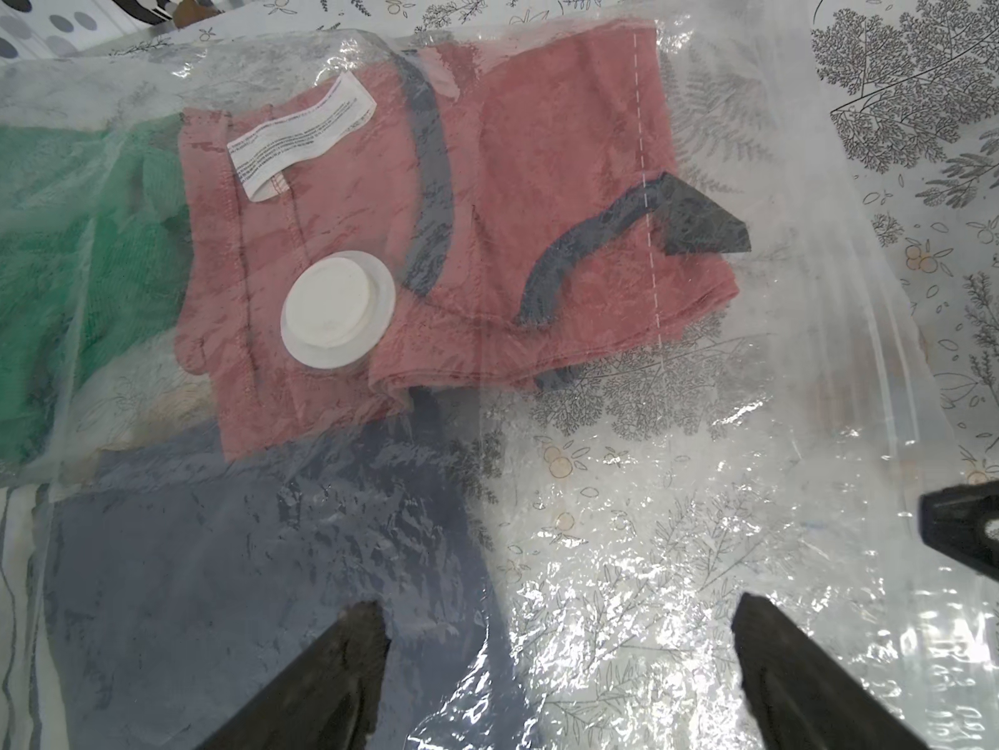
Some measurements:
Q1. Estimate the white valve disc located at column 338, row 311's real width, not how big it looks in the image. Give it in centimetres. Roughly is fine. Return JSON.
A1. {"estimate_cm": 5}

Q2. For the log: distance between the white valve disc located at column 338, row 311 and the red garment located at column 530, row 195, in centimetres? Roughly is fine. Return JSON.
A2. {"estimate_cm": 10}

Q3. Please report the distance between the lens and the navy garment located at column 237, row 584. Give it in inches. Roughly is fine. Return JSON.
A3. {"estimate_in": 8}

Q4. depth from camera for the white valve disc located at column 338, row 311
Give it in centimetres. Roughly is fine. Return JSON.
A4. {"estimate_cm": 18}

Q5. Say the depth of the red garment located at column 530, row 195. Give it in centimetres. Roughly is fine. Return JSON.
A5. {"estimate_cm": 21}

